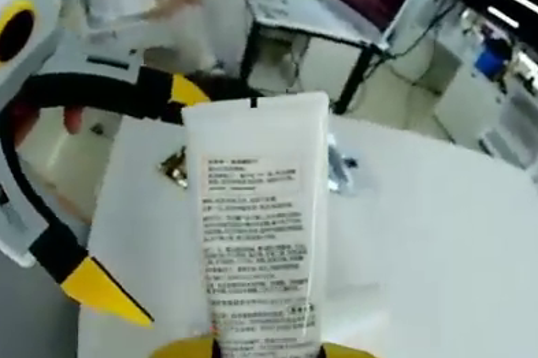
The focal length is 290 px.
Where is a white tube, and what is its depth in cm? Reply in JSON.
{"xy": [258, 157], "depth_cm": 10.8}
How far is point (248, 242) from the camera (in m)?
0.102
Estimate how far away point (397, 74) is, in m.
2.932
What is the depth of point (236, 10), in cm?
127.2
